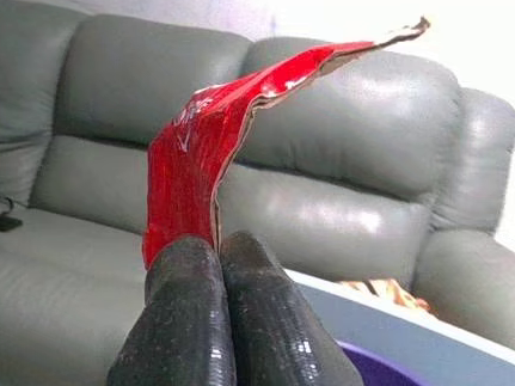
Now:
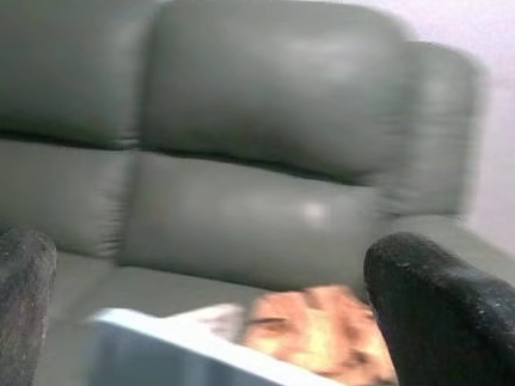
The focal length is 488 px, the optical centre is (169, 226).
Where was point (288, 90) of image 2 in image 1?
[359, 121]
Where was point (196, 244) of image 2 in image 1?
[275, 241]
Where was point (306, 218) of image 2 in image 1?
[366, 226]
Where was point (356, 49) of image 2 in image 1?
[416, 92]
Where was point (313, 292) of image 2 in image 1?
[374, 283]
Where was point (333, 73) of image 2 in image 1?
[397, 110]
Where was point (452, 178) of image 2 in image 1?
[488, 201]
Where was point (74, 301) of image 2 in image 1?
hidden
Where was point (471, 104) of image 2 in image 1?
[507, 141]
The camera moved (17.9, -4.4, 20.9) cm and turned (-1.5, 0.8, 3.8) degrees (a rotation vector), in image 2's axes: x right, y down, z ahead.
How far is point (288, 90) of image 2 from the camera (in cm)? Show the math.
Match in image 1: (359, 121)
Lens distortion: small
With the camera's turn undone = (359, 121) rotated by (1.5, -0.8, -3.8) degrees = (345, 96)
Disparity in x = 345 − 288 = 57 px
Pixels from centre = 345 − 169 = 176 px
Depth = (focal length × move right − pixels from centre × move ahead) / disparity = (488 × 17.9 − 176 × 20.9) / 57 = (8735.2 − 3678.4) / 57 = 5056.8 / 57 = 88.7 cm
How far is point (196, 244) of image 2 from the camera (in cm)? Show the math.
Match in image 1: (275, 241)
Lens distortion: small
With the camera's turn undone = (275, 241) rotated by (1.5, -0.8, -3.8) degrees = (268, 221)
Disparity in x = 268 − 196 = 72 px
Pixels from centre = 268 − 169 = 99 px
Depth = (focal length × move right − pixels from centre × move ahead) / disparity = (488 × 17.9 − 99 × 20.9) / 72 = (8735.2 − 2069.1) / 72 = 6666.1 / 72 = 92.6 cm
